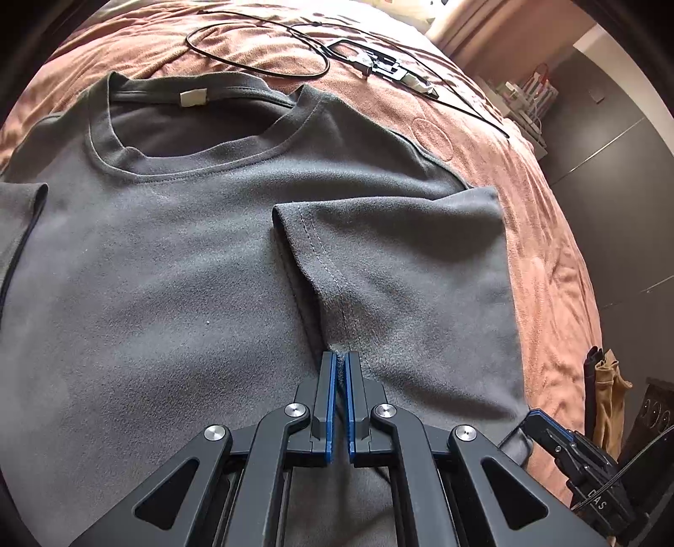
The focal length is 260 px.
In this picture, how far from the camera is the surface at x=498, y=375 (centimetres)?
14.6 cm.

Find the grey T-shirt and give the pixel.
x=176, y=261

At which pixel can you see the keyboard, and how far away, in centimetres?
Keyboard not found.

